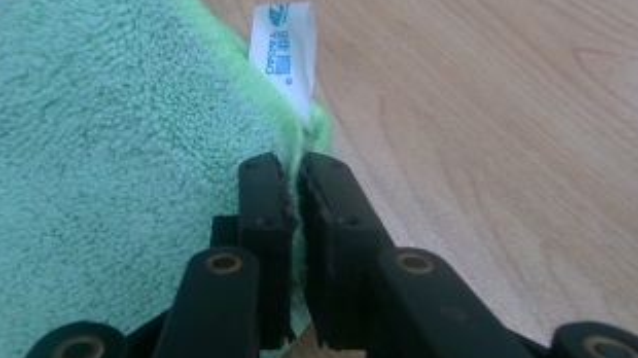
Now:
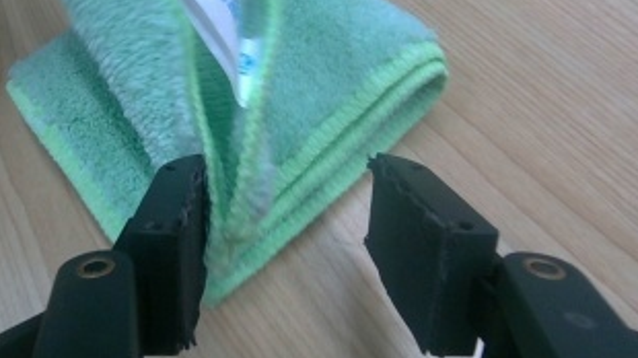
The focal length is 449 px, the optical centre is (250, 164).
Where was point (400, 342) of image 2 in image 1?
out of view
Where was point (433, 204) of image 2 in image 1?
on the gripper
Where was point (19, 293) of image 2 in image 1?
out of view
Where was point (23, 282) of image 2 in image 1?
out of view
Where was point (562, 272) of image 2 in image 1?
on the gripper
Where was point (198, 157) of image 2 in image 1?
on the gripper
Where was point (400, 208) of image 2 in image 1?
on the gripper
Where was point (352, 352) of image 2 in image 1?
out of view
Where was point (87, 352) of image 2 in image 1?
on the gripper
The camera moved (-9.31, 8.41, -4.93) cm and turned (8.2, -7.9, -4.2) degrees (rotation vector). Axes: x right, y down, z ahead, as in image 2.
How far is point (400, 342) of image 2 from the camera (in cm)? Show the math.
In image 1: out of view, so can't triangulate
Depth ≈ 12.0 cm
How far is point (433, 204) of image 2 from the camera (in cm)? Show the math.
In image 1: it moves with the camera, so can't triangulate
Depth ≈ 7.7 cm
